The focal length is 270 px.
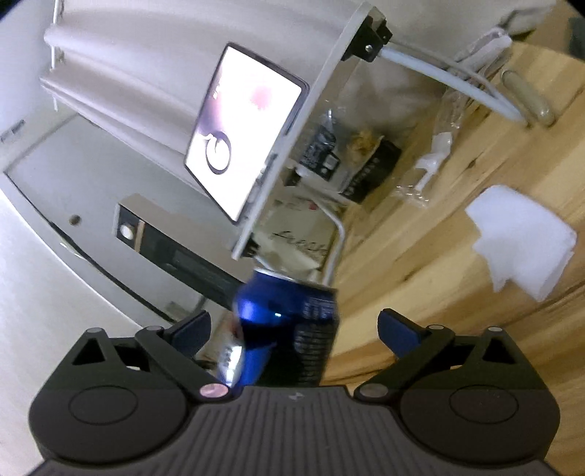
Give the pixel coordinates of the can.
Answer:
(289, 326)

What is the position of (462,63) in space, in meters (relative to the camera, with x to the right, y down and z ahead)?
(0.299, -0.327, 0.325)

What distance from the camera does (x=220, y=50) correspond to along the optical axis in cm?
54.0

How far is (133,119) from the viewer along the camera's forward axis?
0.748 metres

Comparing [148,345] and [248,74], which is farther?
[248,74]

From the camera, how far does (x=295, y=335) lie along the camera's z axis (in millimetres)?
139

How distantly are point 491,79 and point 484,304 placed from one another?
1.207ft

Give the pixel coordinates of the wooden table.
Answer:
[420,279]

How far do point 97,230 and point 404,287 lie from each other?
0.882m

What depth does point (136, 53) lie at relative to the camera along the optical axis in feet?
1.902

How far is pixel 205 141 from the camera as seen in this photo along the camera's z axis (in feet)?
1.311

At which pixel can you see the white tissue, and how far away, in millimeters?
(522,238), 146 millimeters

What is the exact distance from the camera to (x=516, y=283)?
14.2 centimetres

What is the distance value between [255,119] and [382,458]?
0.361 metres

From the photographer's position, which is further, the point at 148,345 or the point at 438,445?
the point at 148,345

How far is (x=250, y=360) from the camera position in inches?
5.40

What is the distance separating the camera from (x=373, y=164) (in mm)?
596

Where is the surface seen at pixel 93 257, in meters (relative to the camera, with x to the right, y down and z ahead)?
(-0.625, 0.029, 0.676)

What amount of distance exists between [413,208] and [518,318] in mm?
276

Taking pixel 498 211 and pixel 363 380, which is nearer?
pixel 498 211
